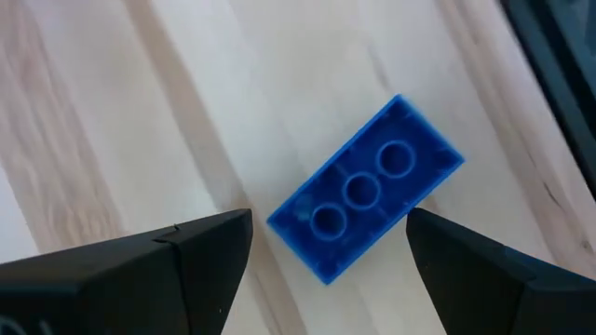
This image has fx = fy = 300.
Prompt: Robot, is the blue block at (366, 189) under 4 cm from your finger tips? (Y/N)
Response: Y.

